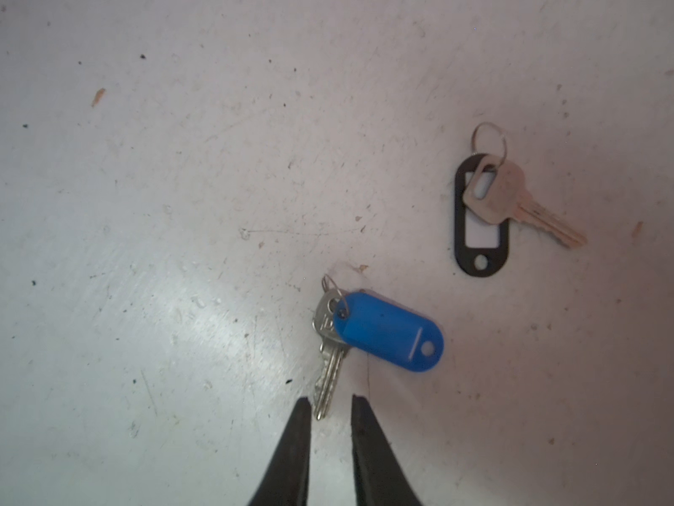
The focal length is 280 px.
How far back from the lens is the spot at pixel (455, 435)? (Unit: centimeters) Roughly 12.4 cm
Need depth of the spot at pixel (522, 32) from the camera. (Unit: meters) Roughly 0.124 m
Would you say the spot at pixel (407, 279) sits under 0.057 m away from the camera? No
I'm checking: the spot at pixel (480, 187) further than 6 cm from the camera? Yes
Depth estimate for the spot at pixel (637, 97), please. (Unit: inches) Roughly 4.8 in
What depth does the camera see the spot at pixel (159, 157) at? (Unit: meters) Roughly 0.131 m
